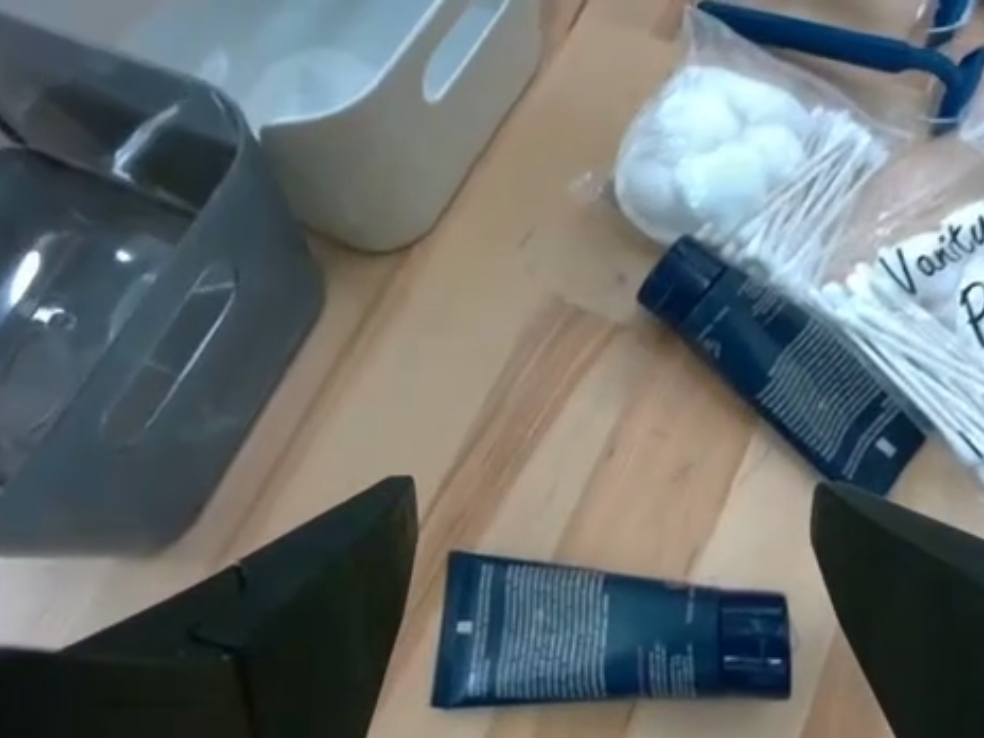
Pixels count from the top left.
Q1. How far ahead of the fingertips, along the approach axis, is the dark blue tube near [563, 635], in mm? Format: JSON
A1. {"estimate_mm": 64}

